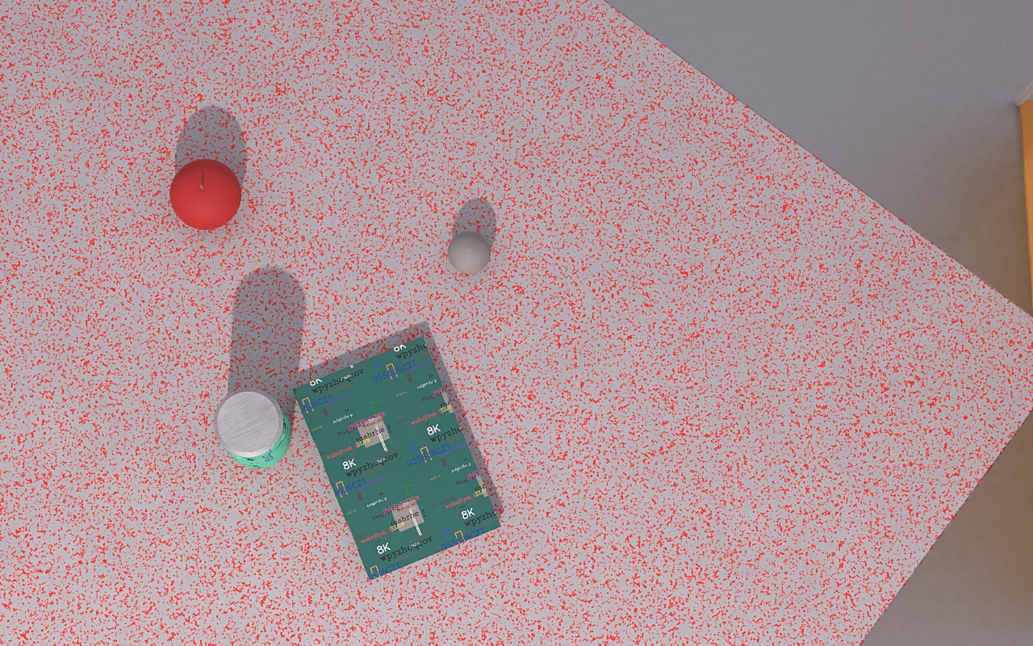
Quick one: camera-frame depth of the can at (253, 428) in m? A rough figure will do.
~2.7 meters

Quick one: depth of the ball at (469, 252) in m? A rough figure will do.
~2.8 meters

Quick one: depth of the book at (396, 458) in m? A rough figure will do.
~2.8 meters

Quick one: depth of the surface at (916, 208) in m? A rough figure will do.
~3.8 meters

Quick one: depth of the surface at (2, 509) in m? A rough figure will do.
~2.8 meters

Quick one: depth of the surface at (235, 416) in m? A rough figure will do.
~2.7 meters

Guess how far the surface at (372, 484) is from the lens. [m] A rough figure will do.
~2.8 meters

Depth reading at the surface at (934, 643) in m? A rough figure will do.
~3.7 meters

